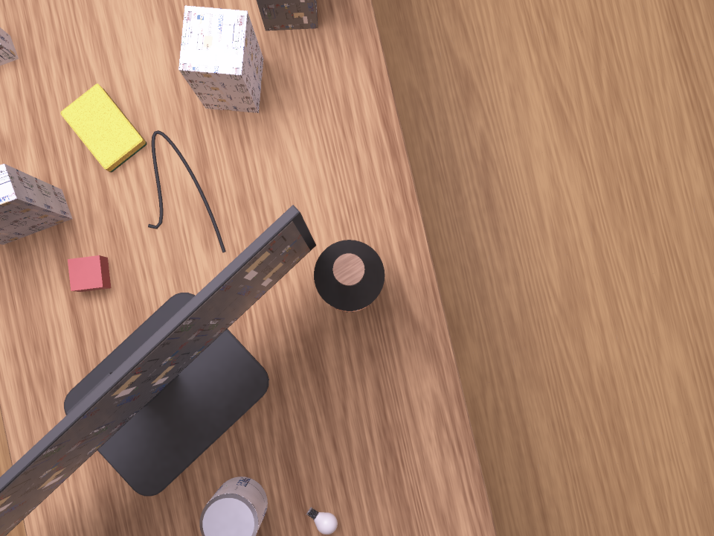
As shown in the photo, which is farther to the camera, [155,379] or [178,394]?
[178,394]

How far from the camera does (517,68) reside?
1.842 m

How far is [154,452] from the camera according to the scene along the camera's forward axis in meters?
1.153

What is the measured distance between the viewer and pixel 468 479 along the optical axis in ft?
3.816

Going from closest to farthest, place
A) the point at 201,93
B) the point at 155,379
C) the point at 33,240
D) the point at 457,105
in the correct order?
1. the point at 155,379
2. the point at 201,93
3. the point at 33,240
4. the point at 457,105

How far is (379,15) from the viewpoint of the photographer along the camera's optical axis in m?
1.846

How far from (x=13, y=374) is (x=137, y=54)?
435mm

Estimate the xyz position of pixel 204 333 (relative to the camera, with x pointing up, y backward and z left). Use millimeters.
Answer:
(-63, -892, 146)

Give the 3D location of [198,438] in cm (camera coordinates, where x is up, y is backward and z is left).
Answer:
(-21.1, -115.5, 19.7)

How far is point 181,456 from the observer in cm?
115.3

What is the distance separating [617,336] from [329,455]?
85.3 centimetres

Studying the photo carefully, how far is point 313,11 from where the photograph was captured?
3.702ft

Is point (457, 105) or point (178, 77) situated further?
point (457, 105)

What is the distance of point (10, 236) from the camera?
3.759ft

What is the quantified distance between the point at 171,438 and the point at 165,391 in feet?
0.195

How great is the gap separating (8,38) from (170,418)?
1.717 feet

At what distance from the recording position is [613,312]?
181.5 centimetres
